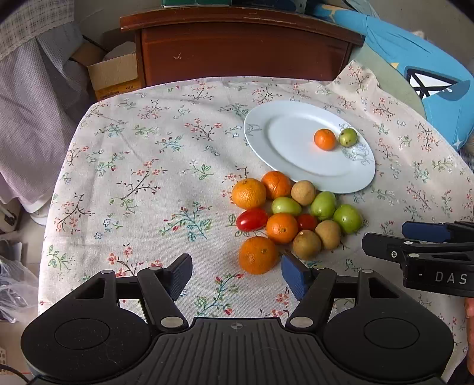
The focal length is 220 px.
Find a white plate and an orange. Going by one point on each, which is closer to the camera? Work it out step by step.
White plate: at (278, 130), depth ≈ 30.9 cm
Orange: at (257, 253), depth ≈ 17.5 cm
Comparison: 17.5 < 30.9
Closer: orange
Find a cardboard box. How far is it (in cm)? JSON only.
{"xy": [114, 76], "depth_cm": 39.8}
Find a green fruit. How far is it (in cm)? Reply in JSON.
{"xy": [348, 217], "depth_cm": 20.4}
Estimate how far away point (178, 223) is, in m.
0.21
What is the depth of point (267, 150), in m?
0.27
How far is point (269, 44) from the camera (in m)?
0.34
